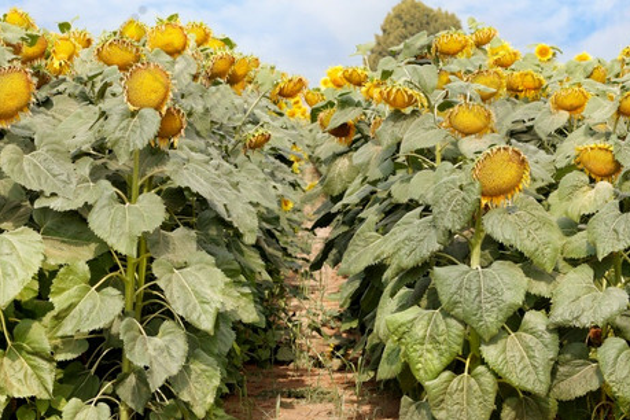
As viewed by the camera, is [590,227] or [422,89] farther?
[422,89]

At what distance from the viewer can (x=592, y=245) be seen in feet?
13.1

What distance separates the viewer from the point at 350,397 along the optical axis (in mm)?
5935

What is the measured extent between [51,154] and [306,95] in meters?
4.07

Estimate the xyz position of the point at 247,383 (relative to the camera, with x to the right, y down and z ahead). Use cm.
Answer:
(-44, 114, 638)

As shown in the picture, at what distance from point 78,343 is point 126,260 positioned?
0.39 meters

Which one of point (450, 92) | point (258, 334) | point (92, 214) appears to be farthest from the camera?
point (258, 334)

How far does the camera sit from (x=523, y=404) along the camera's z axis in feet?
13.2

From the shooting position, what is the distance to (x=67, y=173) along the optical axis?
3.86 metres

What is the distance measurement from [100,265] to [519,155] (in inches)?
70.2

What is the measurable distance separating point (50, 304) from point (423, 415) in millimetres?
1624

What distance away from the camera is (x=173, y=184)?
4082mm

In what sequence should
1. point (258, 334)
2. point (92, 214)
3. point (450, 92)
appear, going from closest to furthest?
1. point (92, 214)
2. point (450, 92)
3. point (258, 334)

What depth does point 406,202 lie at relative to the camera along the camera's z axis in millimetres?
4688

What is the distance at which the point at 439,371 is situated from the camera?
3.86m

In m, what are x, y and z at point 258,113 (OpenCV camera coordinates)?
(-0.34, -0.58, 5.80)

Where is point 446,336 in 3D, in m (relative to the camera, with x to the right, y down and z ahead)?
(0.52, 0.50, 3.82)

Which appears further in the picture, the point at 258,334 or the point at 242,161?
the point at 258,334

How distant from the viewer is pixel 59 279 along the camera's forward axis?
3.79 meters

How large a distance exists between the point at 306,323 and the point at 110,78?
4170 mm

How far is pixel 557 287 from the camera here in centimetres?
395

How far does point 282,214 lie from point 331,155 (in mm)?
475

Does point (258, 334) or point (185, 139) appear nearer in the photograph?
point (185, 139)
